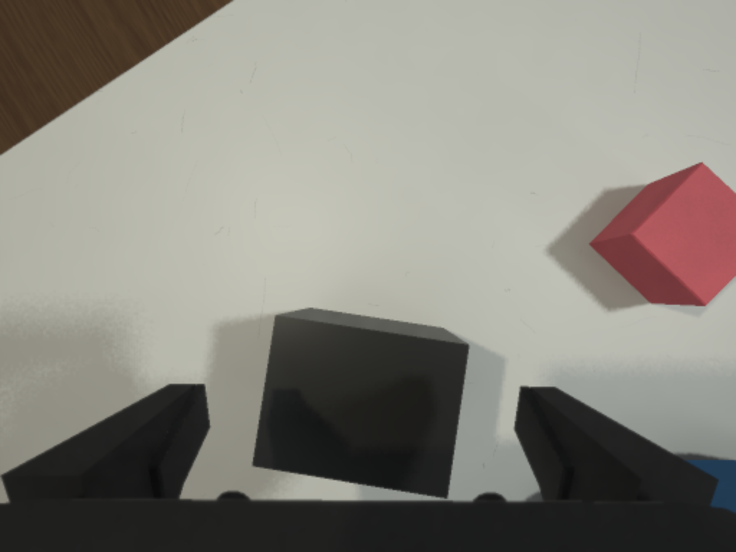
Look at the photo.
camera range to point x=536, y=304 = 23.4 cm
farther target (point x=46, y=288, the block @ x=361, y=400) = point x=46, y=288
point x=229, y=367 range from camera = 23.9 cm
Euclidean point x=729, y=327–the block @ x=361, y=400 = 18.9 cm
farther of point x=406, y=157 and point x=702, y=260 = point x=406, y=157
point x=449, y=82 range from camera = 23.9 cm
